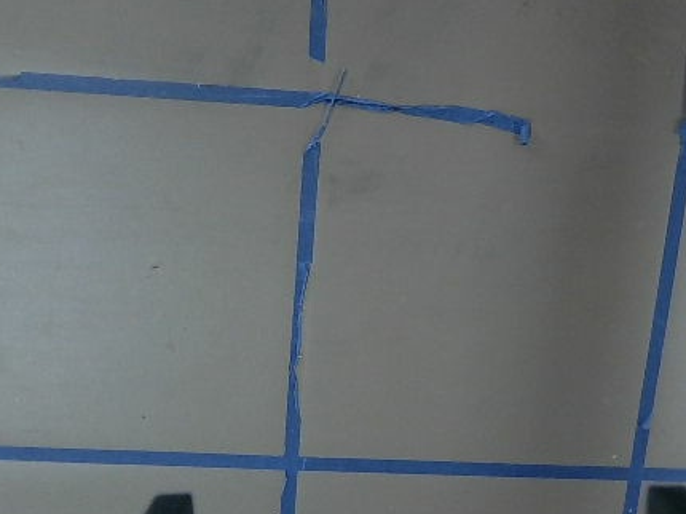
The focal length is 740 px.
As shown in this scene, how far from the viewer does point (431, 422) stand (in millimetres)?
498

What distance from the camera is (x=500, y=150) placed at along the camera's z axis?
18.17 inches

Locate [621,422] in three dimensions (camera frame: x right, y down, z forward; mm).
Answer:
(190, 113, 504)

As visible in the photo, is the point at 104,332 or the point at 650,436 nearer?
the point at 104,332

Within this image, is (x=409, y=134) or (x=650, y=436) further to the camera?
(x=650, y=436)

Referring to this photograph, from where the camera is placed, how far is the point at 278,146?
455 mm

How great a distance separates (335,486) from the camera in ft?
1.66

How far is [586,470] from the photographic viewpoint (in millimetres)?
511

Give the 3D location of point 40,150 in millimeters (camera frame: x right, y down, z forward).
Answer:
(-183, -64, 450)

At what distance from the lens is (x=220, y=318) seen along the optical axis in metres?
0.48

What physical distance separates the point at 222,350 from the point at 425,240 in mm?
148

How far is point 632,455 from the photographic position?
510 mm

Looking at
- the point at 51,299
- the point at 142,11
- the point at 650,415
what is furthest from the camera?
the point at 650,415

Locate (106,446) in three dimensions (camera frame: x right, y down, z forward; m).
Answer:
(-0.155, 0.124, 0.493)

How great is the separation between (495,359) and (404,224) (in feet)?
0.36

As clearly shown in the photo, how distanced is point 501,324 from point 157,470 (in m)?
0.25

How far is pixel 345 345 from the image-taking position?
0.48 meters

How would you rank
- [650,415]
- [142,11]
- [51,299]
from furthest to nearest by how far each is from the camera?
[650,415] → [51,299] → [142,11]

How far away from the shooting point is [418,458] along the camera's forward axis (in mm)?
504

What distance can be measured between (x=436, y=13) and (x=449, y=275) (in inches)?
6.41

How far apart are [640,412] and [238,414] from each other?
0.892ft

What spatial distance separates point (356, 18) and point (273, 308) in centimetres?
18.8
